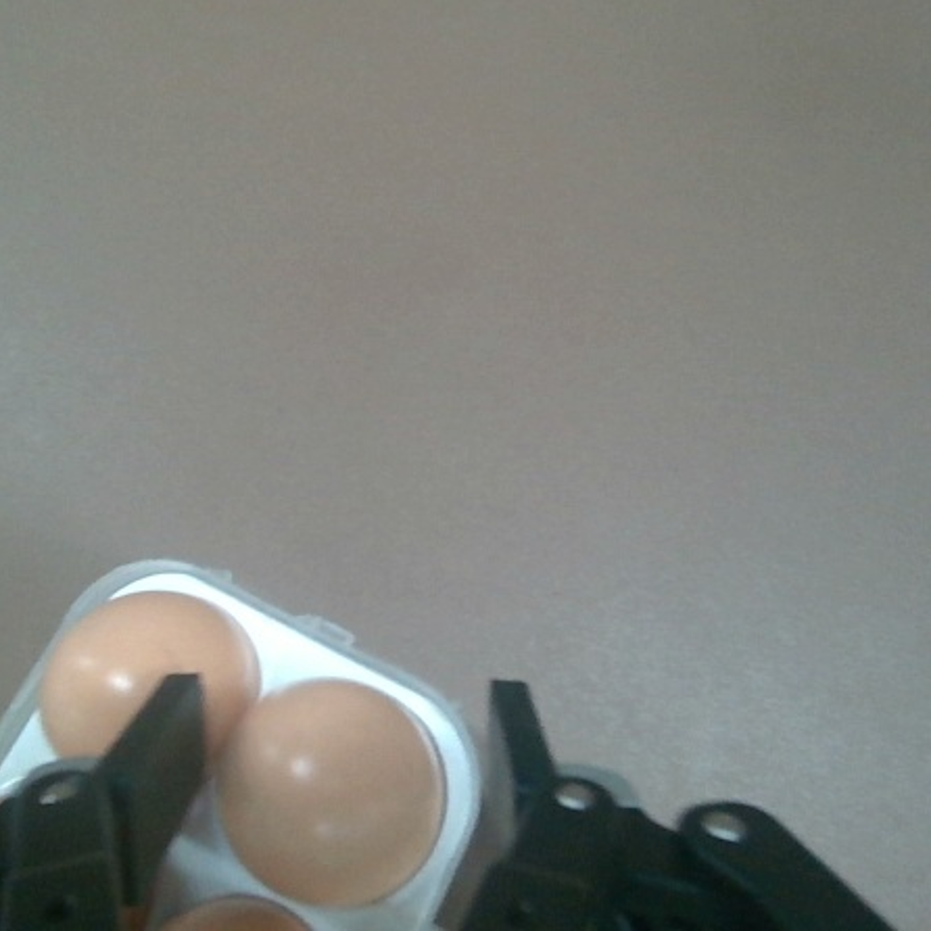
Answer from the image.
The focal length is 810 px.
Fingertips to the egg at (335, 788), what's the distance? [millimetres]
18 millimetres.

